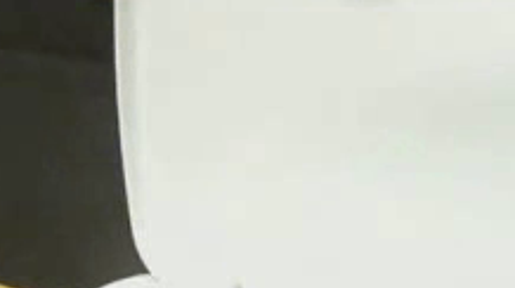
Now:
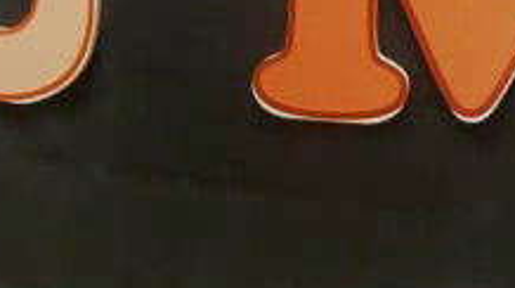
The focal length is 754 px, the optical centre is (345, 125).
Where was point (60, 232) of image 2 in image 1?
out of view
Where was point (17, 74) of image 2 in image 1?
out of view
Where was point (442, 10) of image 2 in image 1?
out of view
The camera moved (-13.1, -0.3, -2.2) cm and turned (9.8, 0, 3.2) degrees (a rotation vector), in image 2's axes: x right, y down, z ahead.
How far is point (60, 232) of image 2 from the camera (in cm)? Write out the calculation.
Match in image 1: out of view, so can't triangulate
Depth: about 65.9 cm
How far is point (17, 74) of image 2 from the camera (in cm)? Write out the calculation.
Match in image 1: out of view, so can't triangulate
Depth: about 61.8 cm
